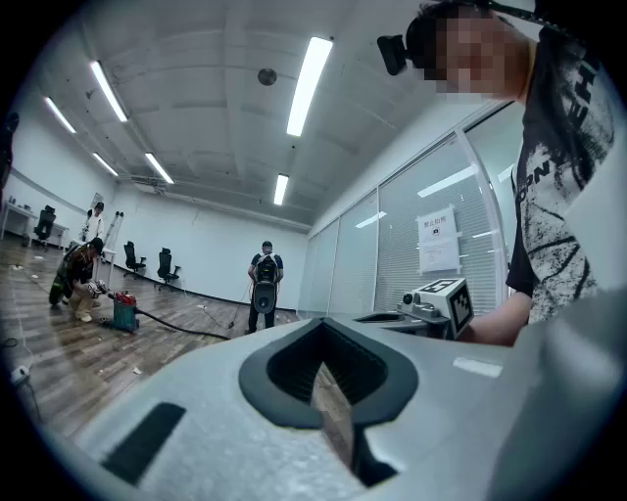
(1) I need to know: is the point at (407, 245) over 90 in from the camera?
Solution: no
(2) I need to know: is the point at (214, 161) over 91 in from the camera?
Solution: yes
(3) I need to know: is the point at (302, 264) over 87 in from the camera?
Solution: yes
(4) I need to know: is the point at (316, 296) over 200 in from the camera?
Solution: no
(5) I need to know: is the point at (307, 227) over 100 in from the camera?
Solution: yes
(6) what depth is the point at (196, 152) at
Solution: around 107.5 in
